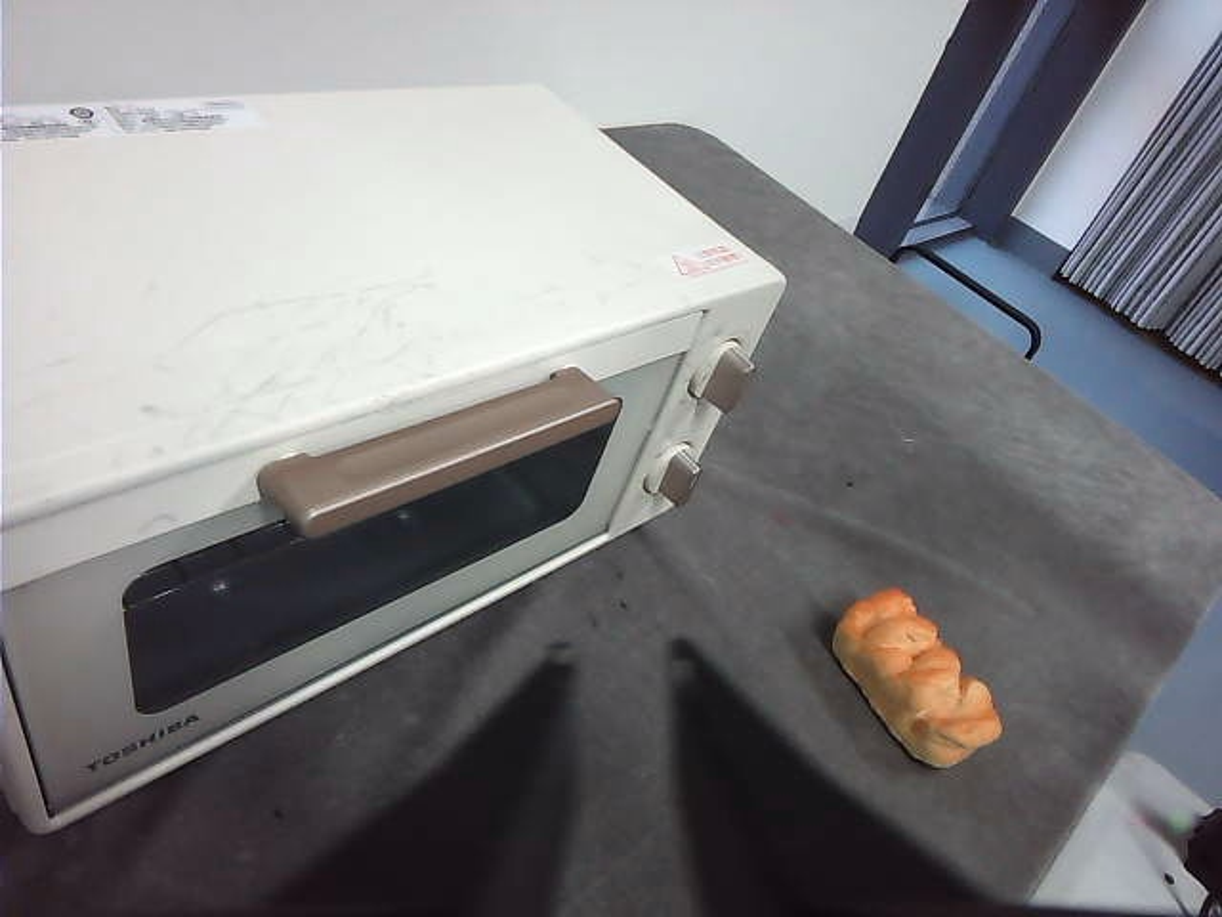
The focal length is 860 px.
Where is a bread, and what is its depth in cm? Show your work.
Location: (936, 707)
Opposite edges: (876, 712), (951, 649)
Size in pixels = √((951 - 876)² + (712 - 649)²) = 98 px
Real size ≈ 5.7 cm
Depth = focal length × real size / size in pixels = 860 × 5.7 / 98 = 50.0 cm
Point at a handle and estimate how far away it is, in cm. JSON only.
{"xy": [329, 491], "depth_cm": 26.6}
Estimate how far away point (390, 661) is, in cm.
45.1
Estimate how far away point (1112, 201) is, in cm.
313.2
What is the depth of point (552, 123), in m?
0.49
